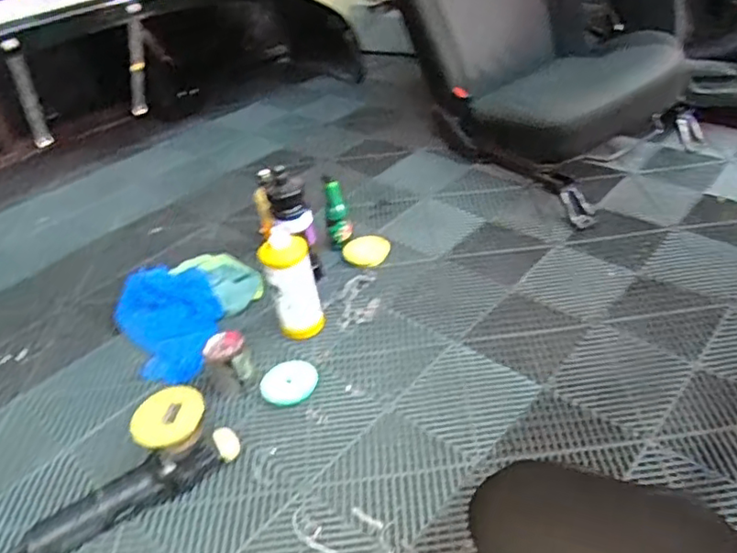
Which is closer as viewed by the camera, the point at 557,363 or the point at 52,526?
the point at 52,526

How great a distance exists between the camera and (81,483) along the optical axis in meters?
1.03

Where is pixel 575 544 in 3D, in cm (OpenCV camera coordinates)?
(18.2, 23.5, 50.4)

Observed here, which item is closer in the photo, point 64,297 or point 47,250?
point 64,297

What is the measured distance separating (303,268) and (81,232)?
908 millimetres

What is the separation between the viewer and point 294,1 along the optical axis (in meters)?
1.93

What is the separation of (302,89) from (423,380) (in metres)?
1.53

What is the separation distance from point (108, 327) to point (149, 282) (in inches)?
4.98

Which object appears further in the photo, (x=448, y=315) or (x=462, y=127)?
(x=462, y=127)

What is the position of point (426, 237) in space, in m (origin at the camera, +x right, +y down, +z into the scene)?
(0.141, -0.090, 1.418)

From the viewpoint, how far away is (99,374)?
121.5 centimetres

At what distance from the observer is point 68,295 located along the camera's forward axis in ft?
4.74

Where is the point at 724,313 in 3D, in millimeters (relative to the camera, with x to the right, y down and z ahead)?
(686, 70, 1086)

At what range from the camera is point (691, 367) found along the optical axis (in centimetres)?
101.0

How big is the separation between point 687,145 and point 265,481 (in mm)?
1273

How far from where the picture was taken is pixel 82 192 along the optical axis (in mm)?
1747

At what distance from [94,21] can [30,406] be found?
0.97 metres

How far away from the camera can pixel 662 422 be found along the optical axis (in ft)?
3.07

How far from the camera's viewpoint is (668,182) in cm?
143.8

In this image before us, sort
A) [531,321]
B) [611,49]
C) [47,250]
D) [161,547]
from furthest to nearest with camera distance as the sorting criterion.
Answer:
1. [47,250]
2. [611,49]
3. [531,321]
4. [161,547]

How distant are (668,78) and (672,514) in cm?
114.3

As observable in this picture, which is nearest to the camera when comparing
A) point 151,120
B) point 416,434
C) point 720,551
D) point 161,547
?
point 720,551

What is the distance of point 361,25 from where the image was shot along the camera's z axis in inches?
87.58
